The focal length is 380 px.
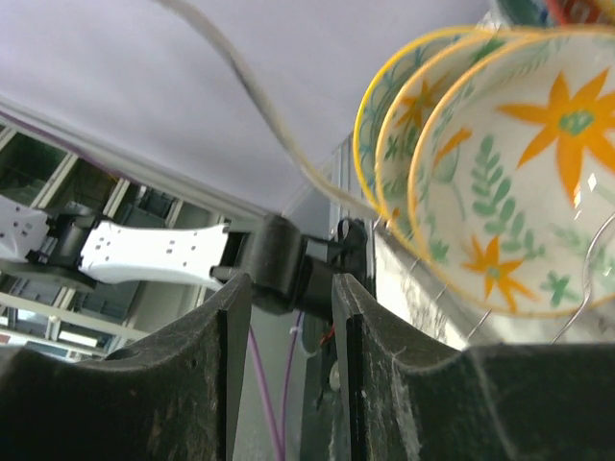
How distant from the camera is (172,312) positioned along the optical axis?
204.1 cm

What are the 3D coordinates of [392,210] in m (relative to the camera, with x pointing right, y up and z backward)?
(0.045, 0.012, -0.205)

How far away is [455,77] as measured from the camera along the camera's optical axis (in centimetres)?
19.0

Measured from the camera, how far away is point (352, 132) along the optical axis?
2.008 feet

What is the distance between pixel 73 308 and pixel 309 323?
5.789 feet

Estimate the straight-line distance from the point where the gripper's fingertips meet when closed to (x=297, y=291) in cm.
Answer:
23.6

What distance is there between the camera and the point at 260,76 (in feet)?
1.75

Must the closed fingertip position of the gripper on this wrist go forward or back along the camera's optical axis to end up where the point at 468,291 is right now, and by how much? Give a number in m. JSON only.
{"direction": "forward", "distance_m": 0.045}

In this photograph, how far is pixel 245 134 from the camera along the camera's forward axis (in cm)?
62.0

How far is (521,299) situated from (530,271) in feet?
0.05

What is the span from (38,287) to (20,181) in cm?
63.4

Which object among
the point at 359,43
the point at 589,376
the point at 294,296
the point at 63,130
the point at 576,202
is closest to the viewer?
the point at 589,376

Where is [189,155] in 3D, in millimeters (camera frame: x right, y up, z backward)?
(-210, 136, -663)

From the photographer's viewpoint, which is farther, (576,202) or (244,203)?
(244,203)

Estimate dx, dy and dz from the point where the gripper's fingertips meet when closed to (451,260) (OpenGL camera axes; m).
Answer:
(0.080, 0.003, -0.046)

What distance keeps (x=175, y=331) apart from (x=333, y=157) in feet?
1.89

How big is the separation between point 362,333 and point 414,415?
0.111 ft

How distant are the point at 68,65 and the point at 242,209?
357mm

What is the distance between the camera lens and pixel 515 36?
17.5 cm

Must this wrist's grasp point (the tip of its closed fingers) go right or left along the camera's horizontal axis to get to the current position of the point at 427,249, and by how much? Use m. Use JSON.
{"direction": "right", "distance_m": 0.066}

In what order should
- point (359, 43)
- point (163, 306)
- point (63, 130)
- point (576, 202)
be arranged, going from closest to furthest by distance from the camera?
1. point (576, 202)
2. point (359, 43)
3. point (63, 130)
4. point (163, 306)

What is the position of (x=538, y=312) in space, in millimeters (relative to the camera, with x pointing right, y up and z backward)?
(115, -40, -188)

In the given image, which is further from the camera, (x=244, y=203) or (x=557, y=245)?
(x=244, y=203)

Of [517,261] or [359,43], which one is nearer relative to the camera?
[517,261]

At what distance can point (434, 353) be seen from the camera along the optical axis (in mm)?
70

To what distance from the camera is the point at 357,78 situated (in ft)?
1.73

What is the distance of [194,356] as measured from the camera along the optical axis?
72 mm
